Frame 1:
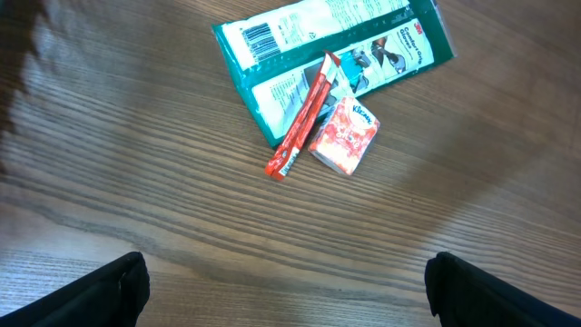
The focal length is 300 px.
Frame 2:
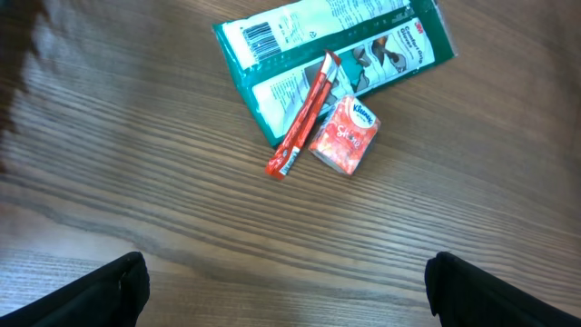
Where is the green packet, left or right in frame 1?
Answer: right
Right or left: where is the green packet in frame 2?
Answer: right
